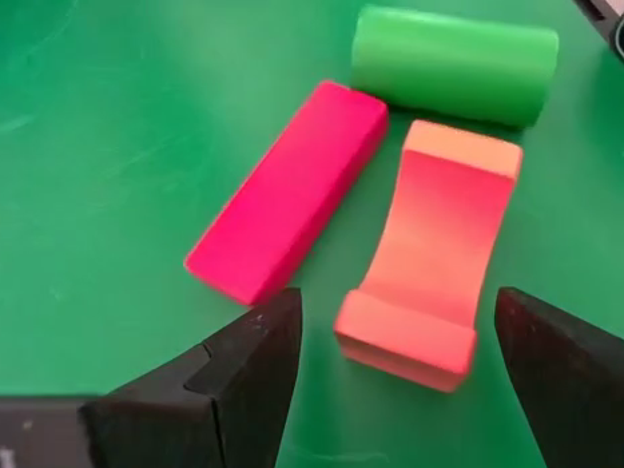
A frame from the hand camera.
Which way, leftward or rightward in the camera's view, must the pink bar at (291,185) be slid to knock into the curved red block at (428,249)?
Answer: rightward
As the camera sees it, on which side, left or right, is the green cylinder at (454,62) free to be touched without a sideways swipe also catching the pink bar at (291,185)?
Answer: right
